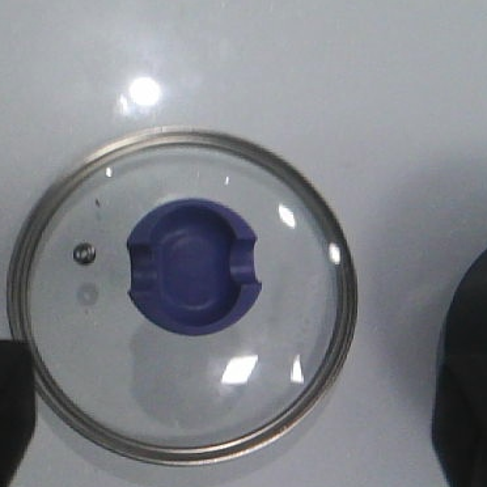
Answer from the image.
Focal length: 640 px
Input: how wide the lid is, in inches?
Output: 6.8 in
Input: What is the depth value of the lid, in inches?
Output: 10.9 in
